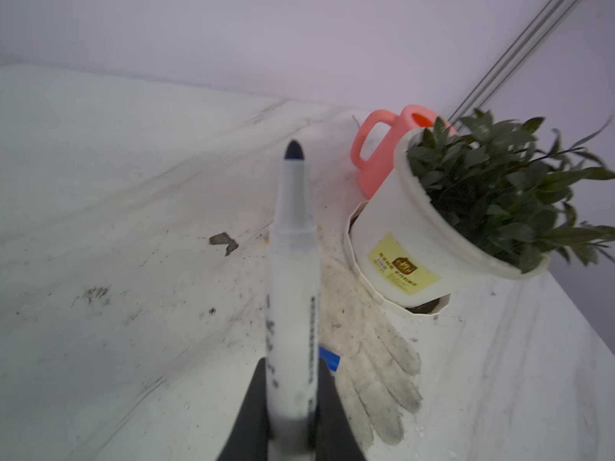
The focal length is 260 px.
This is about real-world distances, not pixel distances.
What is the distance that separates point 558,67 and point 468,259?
1.863 feet

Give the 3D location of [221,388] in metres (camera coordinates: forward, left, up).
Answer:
(0.219, 0.074, -0.126)

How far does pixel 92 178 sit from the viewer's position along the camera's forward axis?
0.27 metres

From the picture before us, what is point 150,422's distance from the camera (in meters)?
0.19

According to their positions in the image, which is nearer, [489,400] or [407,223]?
[407,223]

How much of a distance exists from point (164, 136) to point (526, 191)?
38.3 cm

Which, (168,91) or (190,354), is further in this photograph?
(168,91)

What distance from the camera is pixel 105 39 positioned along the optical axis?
1.050 feet

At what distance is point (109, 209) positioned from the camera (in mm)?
259

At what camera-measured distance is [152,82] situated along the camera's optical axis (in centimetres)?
37.3

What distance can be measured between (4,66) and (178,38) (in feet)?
0.69

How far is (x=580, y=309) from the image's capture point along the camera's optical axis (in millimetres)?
524

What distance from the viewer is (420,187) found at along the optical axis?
8.90 inches

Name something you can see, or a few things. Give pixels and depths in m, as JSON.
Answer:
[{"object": "uncapped pen", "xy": [293, 279], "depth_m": 0.058}]

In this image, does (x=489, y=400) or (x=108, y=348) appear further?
(x=489, y=400)

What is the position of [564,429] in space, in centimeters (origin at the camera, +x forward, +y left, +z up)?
(33.3, -30.8, -22.4)

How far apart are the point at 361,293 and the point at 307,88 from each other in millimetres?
362

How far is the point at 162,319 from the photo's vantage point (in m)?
0.23
